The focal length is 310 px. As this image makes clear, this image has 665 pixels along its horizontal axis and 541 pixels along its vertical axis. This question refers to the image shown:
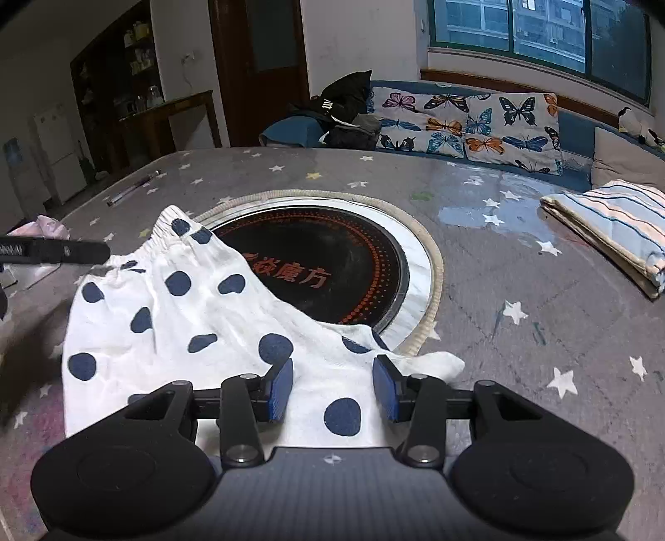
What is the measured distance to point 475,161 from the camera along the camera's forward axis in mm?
1371

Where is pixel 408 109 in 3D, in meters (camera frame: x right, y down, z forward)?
(0.435, -1.018, 1.506)

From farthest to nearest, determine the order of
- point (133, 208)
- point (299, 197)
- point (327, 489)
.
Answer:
point (133, 208) → point (299, 197) → point (327, 489)

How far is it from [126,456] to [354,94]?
76.70 inches

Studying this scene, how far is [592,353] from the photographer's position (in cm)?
16.2

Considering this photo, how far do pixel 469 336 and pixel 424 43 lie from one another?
2387mm

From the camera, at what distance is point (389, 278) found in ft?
0.817

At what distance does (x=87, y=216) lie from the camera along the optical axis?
1.459 ft

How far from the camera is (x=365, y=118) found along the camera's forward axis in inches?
56.53

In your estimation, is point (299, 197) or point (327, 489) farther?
point (299, 197)

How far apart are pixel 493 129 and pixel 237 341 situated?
5.769ft

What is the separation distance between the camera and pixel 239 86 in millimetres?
2165

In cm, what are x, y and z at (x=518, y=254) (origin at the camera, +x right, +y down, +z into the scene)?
(17.6, -3.2, 25.3)

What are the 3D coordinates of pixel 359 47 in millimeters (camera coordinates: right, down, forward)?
(181, -1579, 1565)

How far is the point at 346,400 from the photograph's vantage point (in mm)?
123

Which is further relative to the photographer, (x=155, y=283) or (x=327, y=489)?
(x=155, y=283)

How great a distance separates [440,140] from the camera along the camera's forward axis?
143.0 cm

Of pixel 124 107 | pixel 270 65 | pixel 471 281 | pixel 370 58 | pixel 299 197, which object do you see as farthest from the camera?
pixel 124 107

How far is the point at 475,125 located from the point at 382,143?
543 millimetres

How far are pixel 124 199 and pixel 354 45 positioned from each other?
1876 mm

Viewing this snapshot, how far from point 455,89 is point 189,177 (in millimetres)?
1617

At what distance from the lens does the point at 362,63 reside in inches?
64.63

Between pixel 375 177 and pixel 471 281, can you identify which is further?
pixel 375 177
